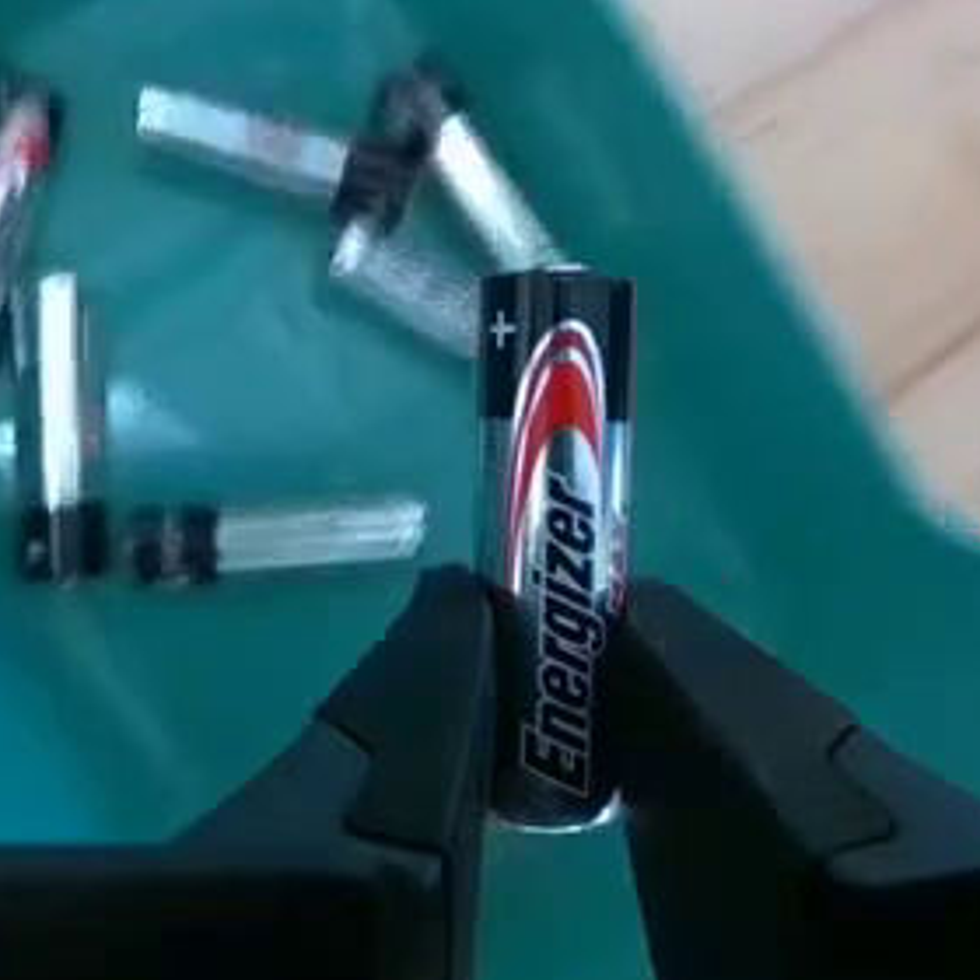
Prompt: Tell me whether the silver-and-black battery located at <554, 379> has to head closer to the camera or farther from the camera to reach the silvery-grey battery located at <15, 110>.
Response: farther

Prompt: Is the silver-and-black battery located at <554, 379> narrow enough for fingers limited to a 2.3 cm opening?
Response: yes

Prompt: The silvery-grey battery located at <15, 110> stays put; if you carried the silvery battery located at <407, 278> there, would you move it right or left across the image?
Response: left

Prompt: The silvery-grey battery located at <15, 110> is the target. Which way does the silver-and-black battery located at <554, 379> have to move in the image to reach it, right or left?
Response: left

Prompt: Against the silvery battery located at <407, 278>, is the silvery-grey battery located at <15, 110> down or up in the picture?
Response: up

